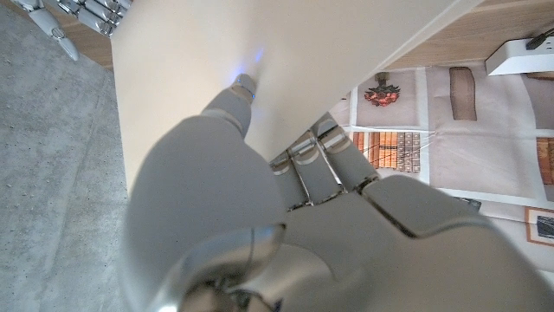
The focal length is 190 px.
Input: Looking at this photo, is point (390, 92) farther from the camera than point (455, 135)? Yes or no?
Output: yes
Input: Where along the depth axis is point (477, 163), counting from the camera?
Output: 49.0 cm or so.
Input: What's the z-distance of point (49, 53) from the camera?
Output: Around 65.5 cm.
